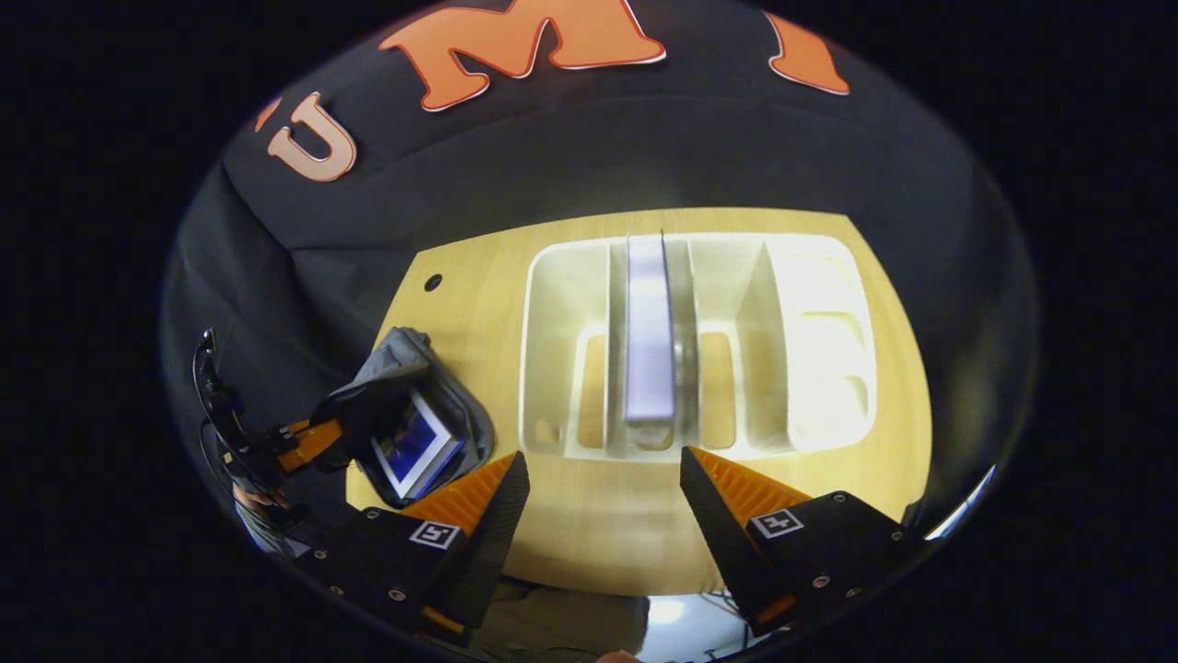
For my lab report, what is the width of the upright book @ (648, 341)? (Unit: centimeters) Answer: 2.8 centimeters
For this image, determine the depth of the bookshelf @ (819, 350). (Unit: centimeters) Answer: 20.6 centimeters
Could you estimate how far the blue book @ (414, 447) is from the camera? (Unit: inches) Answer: 14.2 inches
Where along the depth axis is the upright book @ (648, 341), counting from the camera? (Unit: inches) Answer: 6.7 inches
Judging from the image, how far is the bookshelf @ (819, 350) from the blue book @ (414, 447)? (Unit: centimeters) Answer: 52.6 centimeters
